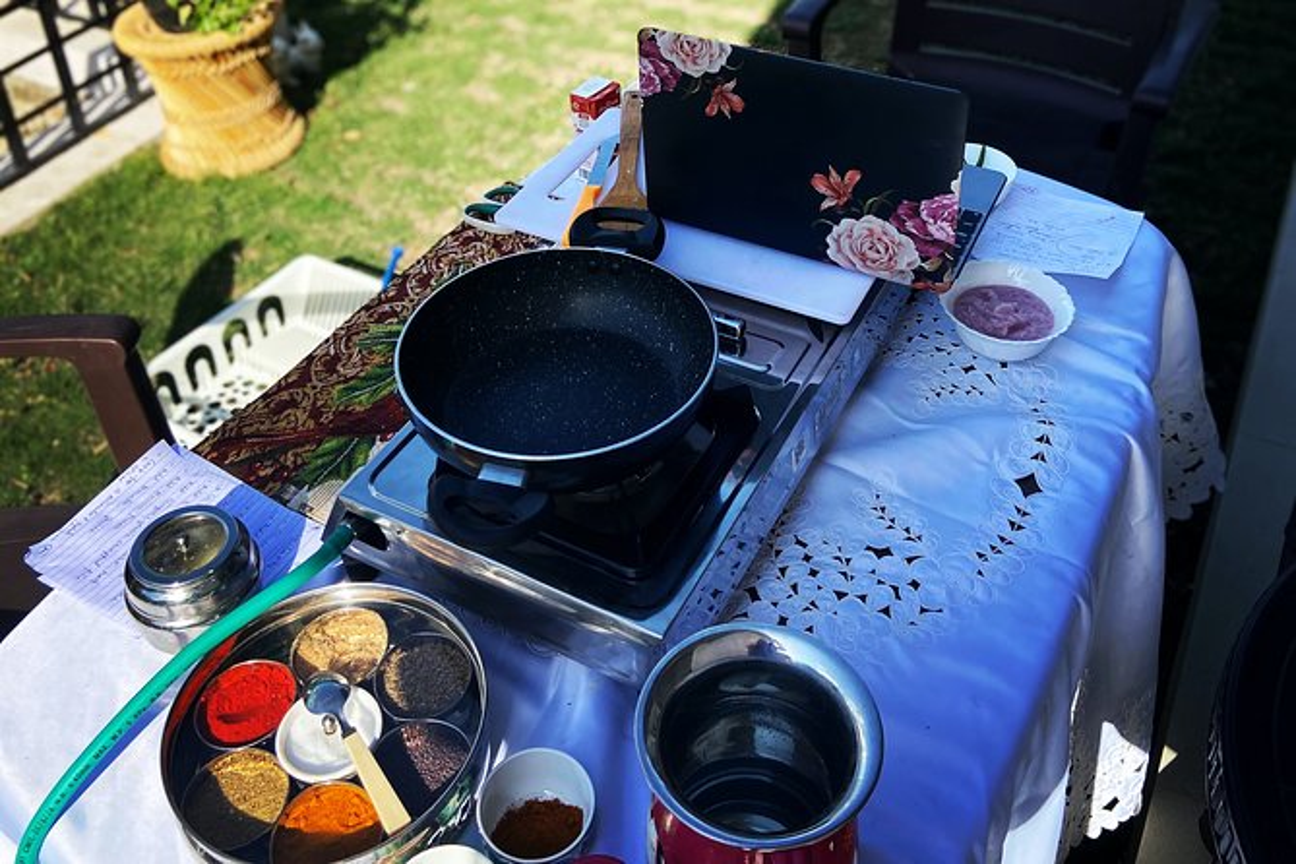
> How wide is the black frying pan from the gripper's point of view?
21.4 centimeters
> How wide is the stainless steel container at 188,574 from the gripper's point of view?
10.1 centimeters
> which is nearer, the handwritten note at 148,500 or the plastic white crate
the handwritten note
